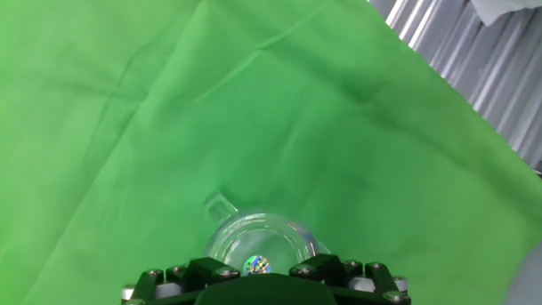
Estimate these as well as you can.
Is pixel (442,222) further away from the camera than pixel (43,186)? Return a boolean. true
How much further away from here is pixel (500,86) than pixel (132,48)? About 9.0 inches further away.
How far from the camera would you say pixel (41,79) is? It's about 9.6 inches away.
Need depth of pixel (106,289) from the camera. Around 11.8 inches.
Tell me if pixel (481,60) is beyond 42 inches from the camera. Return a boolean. false
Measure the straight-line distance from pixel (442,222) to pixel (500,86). They're about 7.1 inches apart.
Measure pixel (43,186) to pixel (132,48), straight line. 4.2 inches
